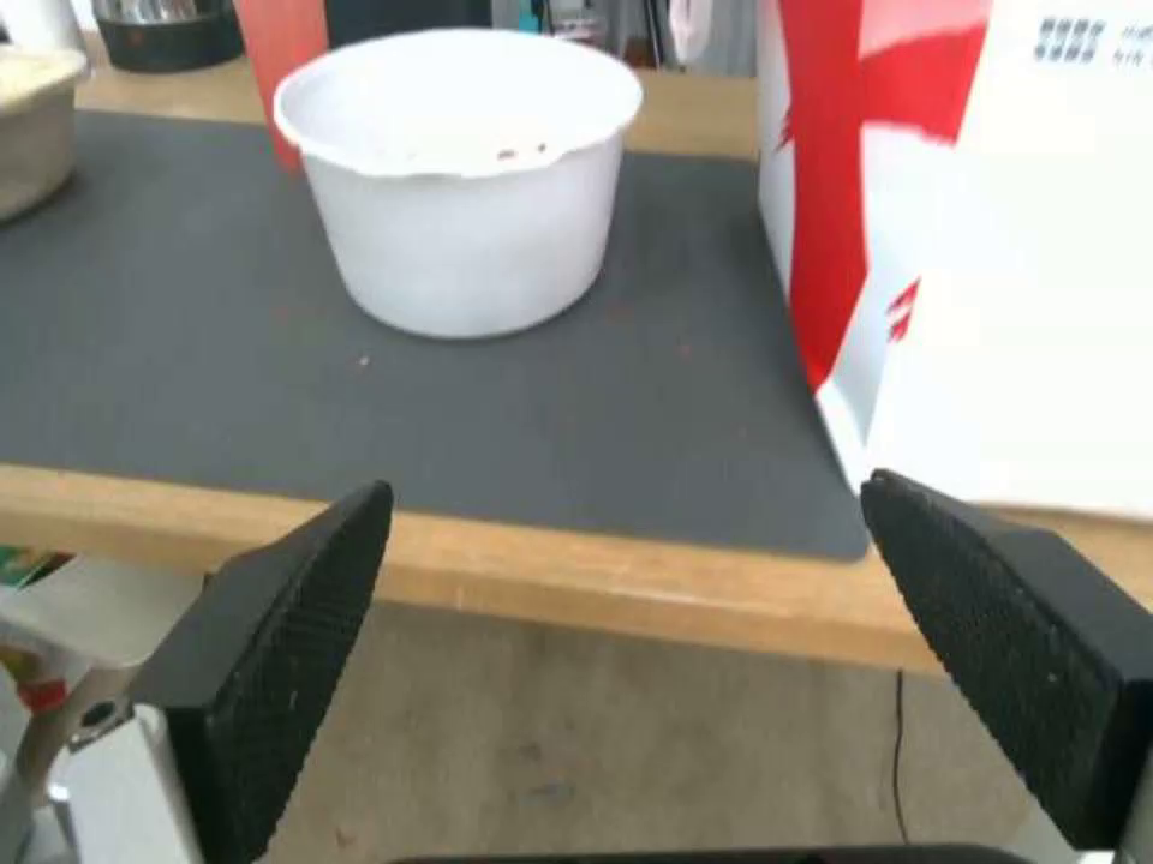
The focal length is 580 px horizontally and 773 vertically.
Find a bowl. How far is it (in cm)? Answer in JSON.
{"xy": [478, 235], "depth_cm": 32.2}
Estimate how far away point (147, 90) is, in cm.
67.5
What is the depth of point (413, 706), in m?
1.081
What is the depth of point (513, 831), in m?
0.962
